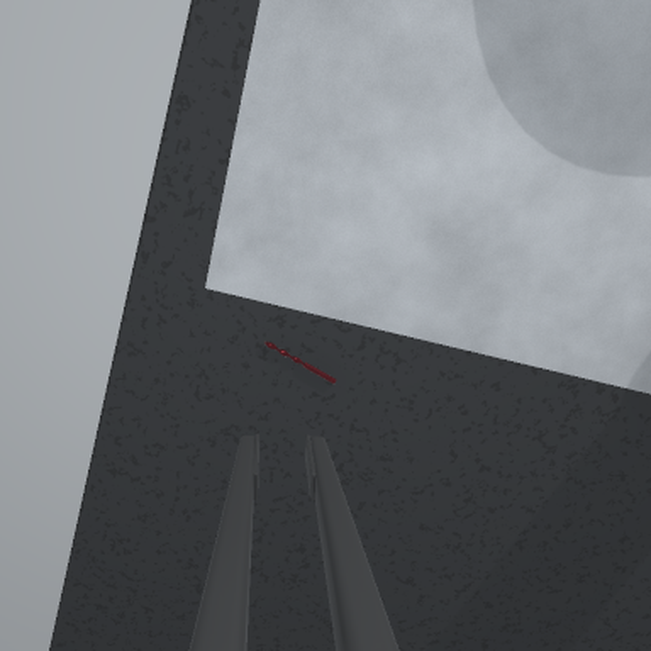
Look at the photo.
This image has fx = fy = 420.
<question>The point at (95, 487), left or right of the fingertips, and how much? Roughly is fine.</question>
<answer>13 cm left</answer>
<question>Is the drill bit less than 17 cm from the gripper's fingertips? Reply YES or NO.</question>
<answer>YES</answer>
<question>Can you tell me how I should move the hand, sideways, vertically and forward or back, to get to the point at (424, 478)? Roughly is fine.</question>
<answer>10 cm right / 9 cm down / 9 cm forward</answer>
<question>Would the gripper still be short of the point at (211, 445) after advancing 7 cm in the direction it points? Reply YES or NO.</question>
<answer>YES</answer>
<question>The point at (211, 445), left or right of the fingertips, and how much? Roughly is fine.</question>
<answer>4 cm left</answer>
